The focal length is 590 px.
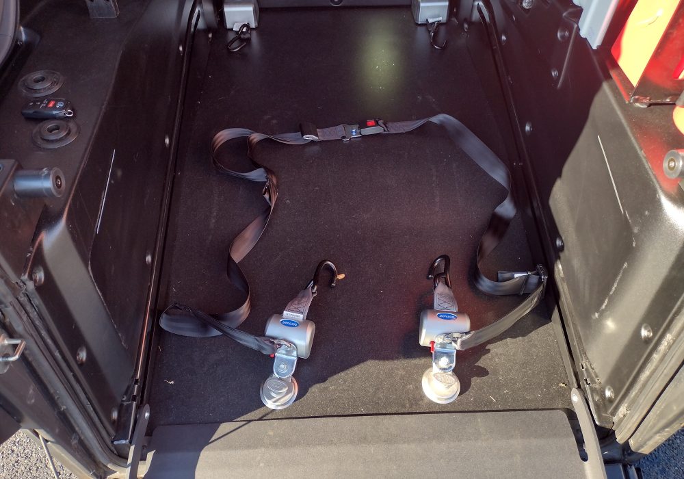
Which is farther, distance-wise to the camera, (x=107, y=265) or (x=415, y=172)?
(x=415, y=172)

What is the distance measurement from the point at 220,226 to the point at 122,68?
445mm

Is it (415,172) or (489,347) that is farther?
(415,172)

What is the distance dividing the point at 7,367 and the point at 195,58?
4.29 ft

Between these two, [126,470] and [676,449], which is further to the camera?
[676,449]

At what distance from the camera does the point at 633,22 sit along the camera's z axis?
1.07 metres

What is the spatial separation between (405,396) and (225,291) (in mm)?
463

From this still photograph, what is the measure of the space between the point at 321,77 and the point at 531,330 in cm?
104

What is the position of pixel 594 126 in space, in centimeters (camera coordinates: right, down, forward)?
(48, -22, 114)

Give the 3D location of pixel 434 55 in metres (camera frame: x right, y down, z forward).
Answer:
(0.31, -0.61, 1.96)

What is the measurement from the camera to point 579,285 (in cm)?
120

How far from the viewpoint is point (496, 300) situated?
1327 millimetres

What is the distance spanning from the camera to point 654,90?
41.0 inches

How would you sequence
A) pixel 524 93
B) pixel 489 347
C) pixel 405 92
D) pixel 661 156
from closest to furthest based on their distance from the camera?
pixel 661 156 → pixel 489 347 → pixel 524 93 → pixel 405 92

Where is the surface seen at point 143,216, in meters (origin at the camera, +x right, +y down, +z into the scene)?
(-0.42, -0.05, 1.25)

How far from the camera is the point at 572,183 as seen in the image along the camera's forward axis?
1242mm

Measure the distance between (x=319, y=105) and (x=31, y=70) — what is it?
2.81 ft

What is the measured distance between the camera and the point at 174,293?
1336 mm

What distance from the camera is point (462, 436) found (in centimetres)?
111

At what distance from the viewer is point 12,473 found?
4.25 ft

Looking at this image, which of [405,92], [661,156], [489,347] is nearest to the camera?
[661,156]

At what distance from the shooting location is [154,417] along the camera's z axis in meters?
1.15

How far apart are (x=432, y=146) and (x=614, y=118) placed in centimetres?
64
